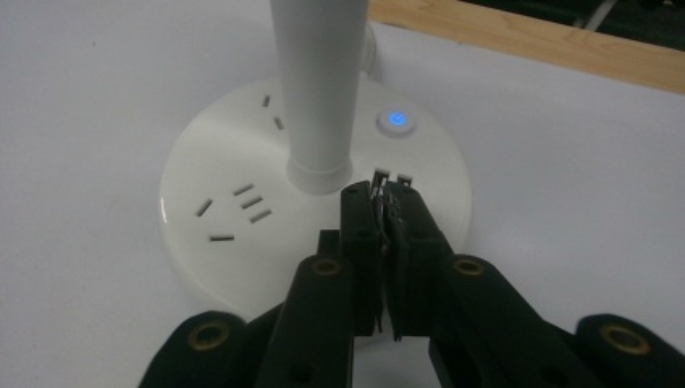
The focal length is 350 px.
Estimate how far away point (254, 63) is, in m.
0.209
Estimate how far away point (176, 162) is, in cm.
12.9
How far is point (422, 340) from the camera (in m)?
0.128
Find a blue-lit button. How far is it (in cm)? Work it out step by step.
Pixel: (396, 123)
Edge pixels: (377, 122), (416, 122)
Span in pixels = 416 − 377 = 39 px
Real span ≈ 1.6 cm
Depth = focal length × real span / span in pixels = 350 × 1.6 / 39 = 14.4 cm
